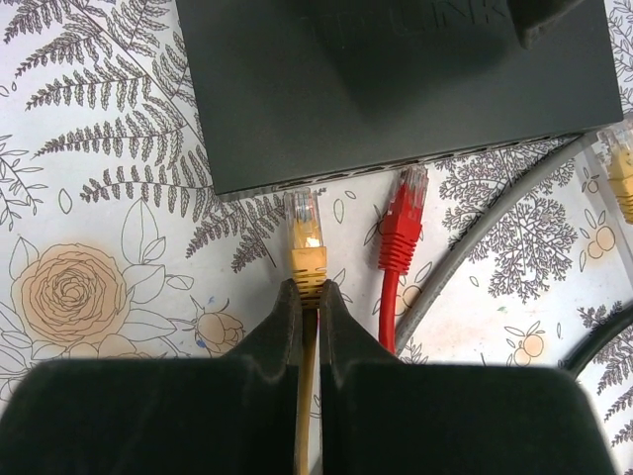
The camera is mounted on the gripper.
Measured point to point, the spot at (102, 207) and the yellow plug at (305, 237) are 0.080 meters apart.
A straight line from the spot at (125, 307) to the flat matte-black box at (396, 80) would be 0.133 meters long.
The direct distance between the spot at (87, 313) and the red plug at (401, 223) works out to 0.125 meters.
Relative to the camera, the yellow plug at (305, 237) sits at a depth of 0.140 meters.
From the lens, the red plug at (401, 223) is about 0.151 meters away.
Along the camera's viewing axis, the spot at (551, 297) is 0.173 meters out.
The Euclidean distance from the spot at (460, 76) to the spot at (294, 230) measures 0.083 meters.
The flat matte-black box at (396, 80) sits 0.139 meters from the camera.
